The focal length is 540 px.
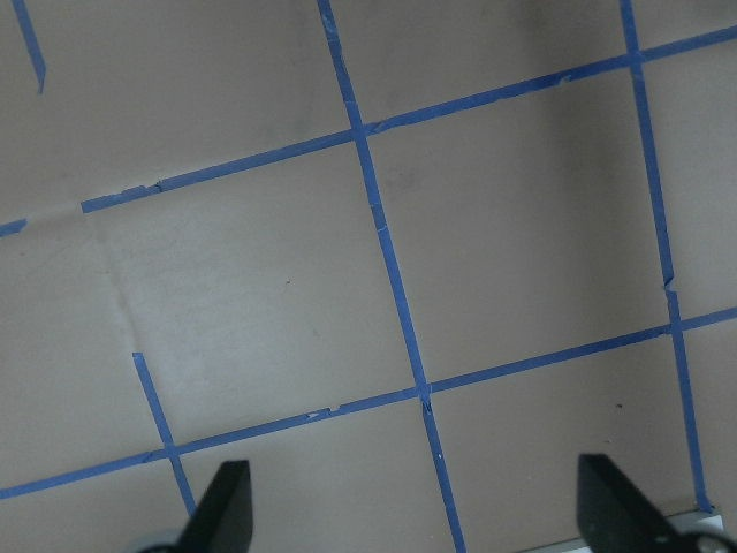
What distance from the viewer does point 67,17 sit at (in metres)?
0.438

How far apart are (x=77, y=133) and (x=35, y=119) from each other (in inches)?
1.48

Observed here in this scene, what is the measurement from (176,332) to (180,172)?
0.474 feet

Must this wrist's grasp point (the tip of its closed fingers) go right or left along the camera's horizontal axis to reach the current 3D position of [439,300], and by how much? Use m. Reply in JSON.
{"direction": "right", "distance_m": 0.050}

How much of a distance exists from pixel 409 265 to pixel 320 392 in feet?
0.477

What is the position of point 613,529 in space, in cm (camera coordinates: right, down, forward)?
(5.6, 5.9, 12.4)

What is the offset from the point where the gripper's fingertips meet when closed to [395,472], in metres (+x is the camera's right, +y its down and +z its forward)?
(0.012, 0.132, 0.358)

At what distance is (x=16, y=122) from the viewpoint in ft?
1.491

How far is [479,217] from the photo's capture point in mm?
471

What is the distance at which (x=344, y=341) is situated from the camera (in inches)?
19.40

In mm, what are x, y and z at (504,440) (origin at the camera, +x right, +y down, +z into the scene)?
(128, 157, 512)

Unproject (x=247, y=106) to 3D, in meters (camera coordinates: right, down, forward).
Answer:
(-0.105, -0.144, 0.453)

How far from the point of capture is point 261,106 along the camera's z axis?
1.486 feet

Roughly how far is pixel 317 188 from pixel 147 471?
0.318m

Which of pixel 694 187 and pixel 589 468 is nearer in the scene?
pixel 589 468

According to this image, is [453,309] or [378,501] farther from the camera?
[378,501]

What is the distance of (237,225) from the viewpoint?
47.2 centimetres

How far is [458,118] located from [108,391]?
404 millimetres

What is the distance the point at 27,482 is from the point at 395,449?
0.360 meters

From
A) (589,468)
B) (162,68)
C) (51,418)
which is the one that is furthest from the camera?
(51,418)

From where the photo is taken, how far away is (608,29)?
44.2cm

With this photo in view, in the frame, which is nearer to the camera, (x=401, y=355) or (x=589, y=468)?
(x=589, y=468)

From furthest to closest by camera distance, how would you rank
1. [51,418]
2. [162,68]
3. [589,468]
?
1. [51,418]
2. [162,68]
3. [589,468]

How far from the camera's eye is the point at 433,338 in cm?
49.2

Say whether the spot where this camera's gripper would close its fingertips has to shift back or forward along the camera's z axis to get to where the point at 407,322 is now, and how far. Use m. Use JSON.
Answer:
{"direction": "forward", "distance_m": 0.329}

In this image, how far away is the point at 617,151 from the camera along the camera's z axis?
0.461 meters

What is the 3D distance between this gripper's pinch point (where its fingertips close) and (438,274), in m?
0.330
